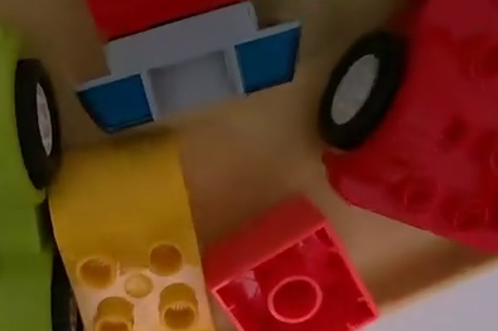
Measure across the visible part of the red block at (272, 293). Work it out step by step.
Real size ≈ 3.2 cm
Endpoints: (232, 318), (343, 252)
Size in the image = √((343 - 232)² + (318 - 252)²) = 129 px
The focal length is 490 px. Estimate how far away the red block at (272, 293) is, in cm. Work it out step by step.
Distance = focal length · real size / size in the image = 490 · 3.2 / 129 = 12.2 cm
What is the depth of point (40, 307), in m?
0.110
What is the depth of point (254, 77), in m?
0.110
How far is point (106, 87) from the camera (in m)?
0.107
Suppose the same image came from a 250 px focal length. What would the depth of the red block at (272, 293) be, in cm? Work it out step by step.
Distance = focal length · real size / size in the image = 250 · 3.2 / 129 = 6.2 cm
